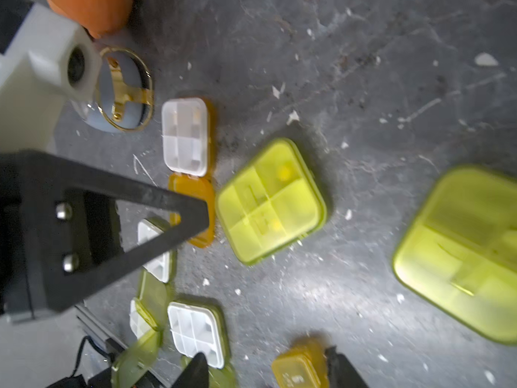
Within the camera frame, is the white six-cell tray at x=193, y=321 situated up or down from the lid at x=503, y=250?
down
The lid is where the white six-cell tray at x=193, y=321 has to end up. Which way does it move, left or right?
right
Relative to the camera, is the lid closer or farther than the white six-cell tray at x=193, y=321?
closer
